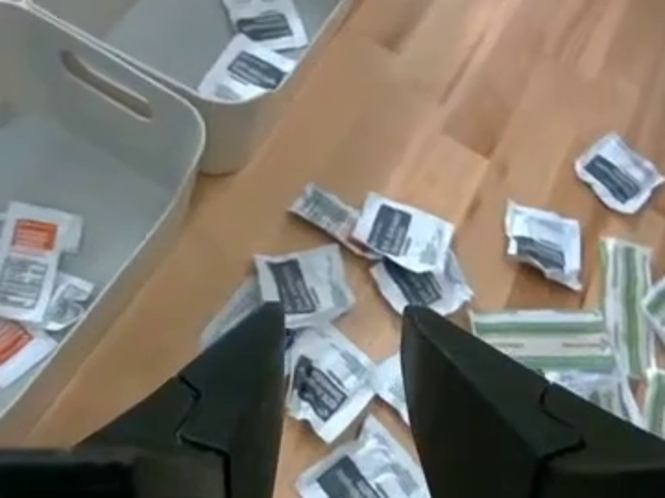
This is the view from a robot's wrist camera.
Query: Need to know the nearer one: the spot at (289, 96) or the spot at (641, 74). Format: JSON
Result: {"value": "spot at (289, 96)"}
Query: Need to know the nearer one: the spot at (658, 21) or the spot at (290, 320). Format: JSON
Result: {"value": "spot at (290, 320)"}
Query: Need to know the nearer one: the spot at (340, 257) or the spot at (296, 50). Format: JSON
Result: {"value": "spot at (340, 257)"}
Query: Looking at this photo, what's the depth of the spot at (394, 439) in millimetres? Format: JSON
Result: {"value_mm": 307}
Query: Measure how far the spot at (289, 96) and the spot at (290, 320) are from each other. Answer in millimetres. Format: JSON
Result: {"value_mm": 142}
